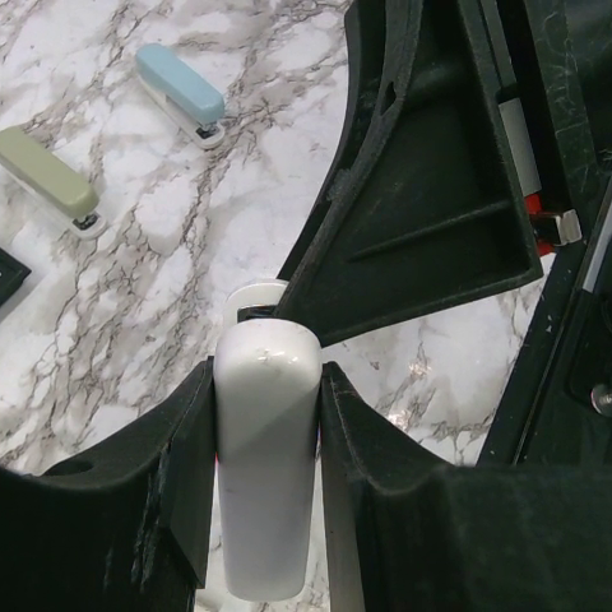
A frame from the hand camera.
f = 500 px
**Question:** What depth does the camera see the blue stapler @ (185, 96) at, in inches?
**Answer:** 16.7

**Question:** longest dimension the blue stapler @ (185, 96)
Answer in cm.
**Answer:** 10.4

